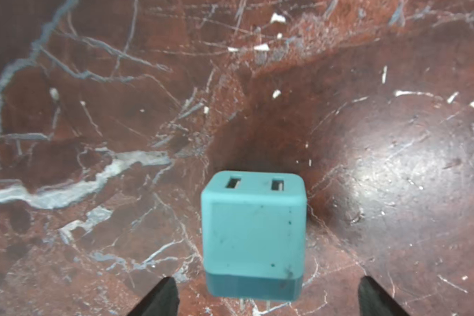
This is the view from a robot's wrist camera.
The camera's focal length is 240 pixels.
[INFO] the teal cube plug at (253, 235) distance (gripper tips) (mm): 24
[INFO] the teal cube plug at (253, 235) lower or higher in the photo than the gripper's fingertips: higher
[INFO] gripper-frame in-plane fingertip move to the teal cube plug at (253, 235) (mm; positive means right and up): -5, 23
